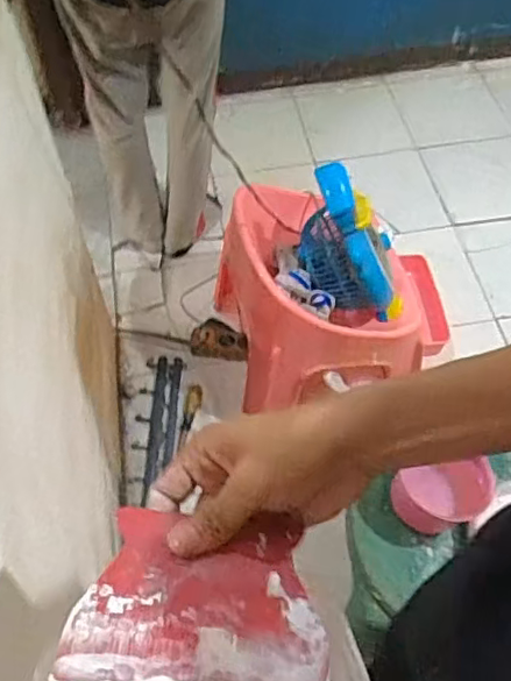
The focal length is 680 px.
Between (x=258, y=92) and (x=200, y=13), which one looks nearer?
(x=200, y=13)

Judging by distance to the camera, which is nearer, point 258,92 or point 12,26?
point 12,26

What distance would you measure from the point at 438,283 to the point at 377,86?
2.789 ft

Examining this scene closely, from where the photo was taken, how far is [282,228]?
1376 millimetres

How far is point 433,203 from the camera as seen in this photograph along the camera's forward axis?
1.877 metres

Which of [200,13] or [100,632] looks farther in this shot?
[200,13]

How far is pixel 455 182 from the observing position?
192.1 cm

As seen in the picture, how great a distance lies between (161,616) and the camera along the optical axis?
346 millimetres

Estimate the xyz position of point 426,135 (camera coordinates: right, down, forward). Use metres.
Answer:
(0.545, -0.654, 2.169)

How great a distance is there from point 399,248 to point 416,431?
58.55 inches

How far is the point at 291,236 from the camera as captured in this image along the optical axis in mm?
1415

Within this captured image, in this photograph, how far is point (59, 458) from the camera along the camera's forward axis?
2.863ft

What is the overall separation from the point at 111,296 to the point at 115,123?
0.443m

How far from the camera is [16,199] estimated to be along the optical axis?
2.645 feet

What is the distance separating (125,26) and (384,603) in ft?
3.673

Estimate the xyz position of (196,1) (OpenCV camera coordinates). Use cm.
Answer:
(-10.9, -62.6, 121.7)

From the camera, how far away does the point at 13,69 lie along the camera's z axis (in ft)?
2.708

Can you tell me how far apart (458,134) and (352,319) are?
1053 millimetres

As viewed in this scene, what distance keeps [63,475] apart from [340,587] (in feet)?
1.851

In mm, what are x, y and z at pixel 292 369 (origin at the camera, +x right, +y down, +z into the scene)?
(70, 54, 1315)

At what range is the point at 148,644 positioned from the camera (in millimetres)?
333

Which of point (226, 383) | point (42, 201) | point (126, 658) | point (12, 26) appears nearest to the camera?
point (126, 658)

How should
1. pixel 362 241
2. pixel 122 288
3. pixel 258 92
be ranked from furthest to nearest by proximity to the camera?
pixel 258 92
pixel 122 288
pixel 362 241
